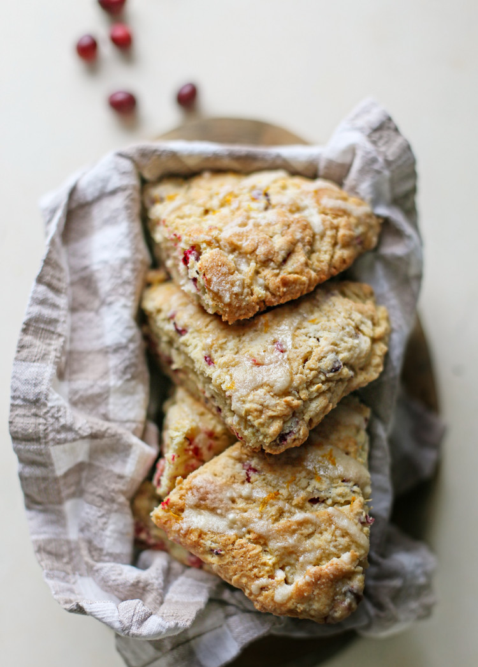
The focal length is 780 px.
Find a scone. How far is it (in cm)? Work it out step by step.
Location: (272, 357)
Opposite edges: (160, 357), (382, 357)
Span in the image = 382 - 160 = 222 px
True span ≈ 9.5 cm
Distance = focal length * true span / span in the image = 780 * 9.5 / 222 = 33.4 cm
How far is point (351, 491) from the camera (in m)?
0.34
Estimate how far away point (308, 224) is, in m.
0.34
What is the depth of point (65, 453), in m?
0.36
